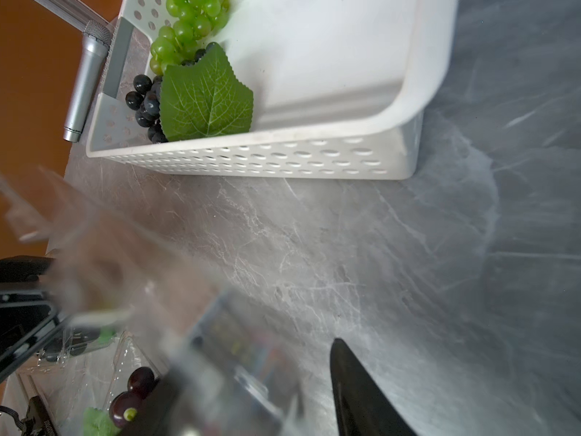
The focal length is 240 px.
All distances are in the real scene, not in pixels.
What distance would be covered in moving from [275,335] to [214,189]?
0.14 meters

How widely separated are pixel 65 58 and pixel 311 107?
0.71 meters

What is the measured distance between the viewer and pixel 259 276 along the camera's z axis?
0.657ft

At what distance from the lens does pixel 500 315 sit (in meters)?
0.13

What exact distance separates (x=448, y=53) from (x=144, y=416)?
126mm

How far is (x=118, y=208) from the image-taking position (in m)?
0.35

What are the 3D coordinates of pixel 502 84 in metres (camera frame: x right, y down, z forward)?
(0.111, -0.066, 0.140)

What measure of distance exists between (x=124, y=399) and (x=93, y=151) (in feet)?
0.68

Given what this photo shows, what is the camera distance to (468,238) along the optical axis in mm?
138

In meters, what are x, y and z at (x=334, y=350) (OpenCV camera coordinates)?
(0.016, 0.045, 0.093)

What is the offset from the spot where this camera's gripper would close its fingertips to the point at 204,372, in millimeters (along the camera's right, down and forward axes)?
(-65, 74, 109)

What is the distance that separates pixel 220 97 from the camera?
18.2cm

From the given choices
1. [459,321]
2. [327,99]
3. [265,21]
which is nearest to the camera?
[459,321]

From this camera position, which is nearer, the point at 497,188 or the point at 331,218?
the point at 497,188

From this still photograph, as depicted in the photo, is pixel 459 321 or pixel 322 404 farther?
pixel 322 404

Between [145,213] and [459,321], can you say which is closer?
[459,321]

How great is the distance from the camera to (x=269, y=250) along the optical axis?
199 mm

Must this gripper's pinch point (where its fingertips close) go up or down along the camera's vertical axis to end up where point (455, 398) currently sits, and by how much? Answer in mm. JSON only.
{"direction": "down", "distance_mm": 34}

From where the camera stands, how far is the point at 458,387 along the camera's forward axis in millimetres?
132

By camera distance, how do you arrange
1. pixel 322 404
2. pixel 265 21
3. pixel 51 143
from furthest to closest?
pixel 51 143 > pixel 265 21 > pixel 322 404

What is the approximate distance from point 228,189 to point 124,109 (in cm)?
14.6

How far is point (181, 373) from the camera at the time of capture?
7.3cm

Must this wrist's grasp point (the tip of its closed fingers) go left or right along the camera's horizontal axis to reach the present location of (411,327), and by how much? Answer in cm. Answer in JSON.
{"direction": "right", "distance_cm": 7.6}

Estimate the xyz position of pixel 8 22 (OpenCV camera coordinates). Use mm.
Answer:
(-593, -384, 447)

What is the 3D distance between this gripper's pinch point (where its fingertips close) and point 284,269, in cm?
9.5

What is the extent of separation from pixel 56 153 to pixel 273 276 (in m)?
0.66

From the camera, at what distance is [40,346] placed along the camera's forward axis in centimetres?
12.1
